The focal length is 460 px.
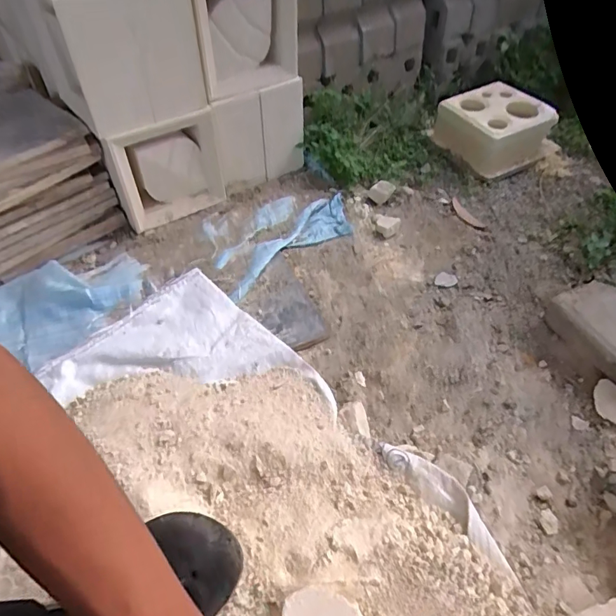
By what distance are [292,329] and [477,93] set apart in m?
0.882

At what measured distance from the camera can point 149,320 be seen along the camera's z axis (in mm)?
759

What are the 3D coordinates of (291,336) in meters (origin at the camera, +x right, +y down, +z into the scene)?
(-0.027, 0.047, 0.752)

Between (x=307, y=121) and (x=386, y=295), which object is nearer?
(x=386, y=295)

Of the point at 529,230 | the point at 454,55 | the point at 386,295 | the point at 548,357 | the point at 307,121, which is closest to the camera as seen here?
the point at 548,357

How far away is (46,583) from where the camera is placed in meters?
0.266

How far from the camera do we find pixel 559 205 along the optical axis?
1034 mm

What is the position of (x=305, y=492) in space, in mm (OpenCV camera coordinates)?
(-3, 216, 542)

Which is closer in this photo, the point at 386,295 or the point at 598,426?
the point at 598,426

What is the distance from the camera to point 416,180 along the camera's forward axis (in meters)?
1.109

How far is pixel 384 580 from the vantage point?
470mm

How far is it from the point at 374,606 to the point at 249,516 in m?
0.152

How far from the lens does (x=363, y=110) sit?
1.143m

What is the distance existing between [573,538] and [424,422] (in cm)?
20.9

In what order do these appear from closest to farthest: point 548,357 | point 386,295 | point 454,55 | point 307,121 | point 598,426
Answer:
1. point 598,426
2. point 548,357
3. point 386,295
4. point 307,121
5. point 454,55

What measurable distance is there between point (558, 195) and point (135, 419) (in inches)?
39.36

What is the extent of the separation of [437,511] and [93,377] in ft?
1.680

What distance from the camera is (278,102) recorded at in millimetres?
984

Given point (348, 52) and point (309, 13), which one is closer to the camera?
point (309, 13)

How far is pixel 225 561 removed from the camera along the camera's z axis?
44.0 centimetres

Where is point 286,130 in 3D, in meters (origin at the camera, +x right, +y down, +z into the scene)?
(-0.050, -0.406, 1.056)

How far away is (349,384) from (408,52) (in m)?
0.955

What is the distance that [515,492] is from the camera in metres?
0.571
